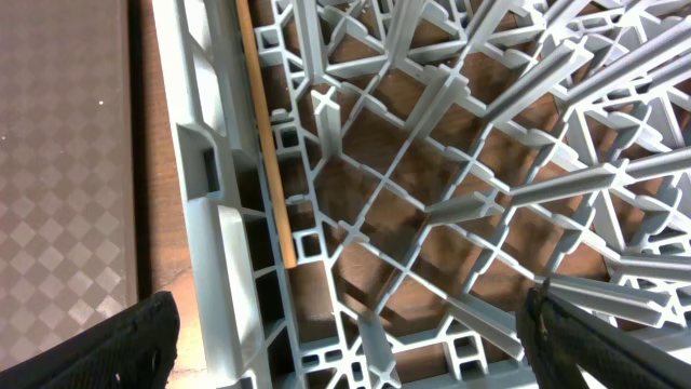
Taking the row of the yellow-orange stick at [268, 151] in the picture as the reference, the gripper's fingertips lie below it.
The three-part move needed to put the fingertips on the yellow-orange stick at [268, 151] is 1.7 inches left, 0.3 inches up and 4.8 inches forward.
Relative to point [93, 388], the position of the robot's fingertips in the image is higher.
